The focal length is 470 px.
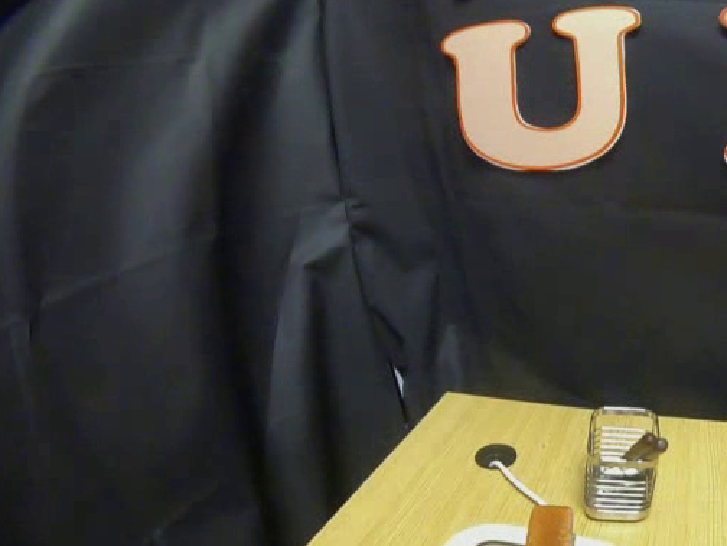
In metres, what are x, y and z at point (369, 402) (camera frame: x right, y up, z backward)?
(0.005, -0.280, -0.886)

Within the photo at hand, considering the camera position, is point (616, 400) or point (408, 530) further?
point (616, 400)

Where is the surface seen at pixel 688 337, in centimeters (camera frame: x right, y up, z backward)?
(46.3, -9.3, -55.8)

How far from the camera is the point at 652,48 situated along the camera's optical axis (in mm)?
496

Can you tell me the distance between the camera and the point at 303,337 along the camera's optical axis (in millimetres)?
791

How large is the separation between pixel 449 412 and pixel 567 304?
0.268 metres

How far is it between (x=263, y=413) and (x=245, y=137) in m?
0.496

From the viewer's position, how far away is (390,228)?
86.5cm

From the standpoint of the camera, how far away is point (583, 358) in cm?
68.8

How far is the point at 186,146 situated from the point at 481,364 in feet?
2.210

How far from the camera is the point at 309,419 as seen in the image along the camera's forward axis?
77.9cm

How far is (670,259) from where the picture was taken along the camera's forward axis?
556 millimetres

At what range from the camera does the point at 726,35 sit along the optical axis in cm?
42.0

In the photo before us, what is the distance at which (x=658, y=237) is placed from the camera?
0.561 m

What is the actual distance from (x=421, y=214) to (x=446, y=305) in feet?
0.647

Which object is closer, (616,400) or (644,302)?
(644,302)

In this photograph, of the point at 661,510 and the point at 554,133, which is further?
the point at 554,133

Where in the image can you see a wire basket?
(619,473)
